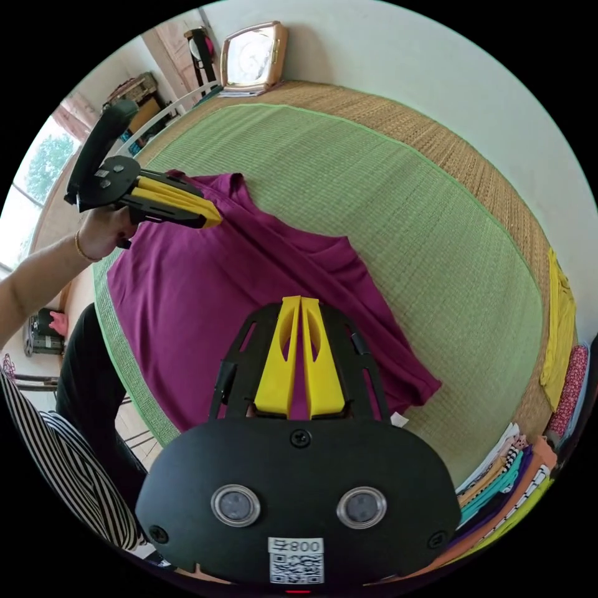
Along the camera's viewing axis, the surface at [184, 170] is two hundred forty-seven millimetres out.
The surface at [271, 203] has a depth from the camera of two hundred four millimetres.
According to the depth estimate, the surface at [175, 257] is two hundred one millimetres from the camera.
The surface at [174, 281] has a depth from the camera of one hundred ninety-five millimetres.
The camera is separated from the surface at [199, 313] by one hundred eighty-five millimetres.
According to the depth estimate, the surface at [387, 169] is one hundred ninety-four millimetres from the camera.
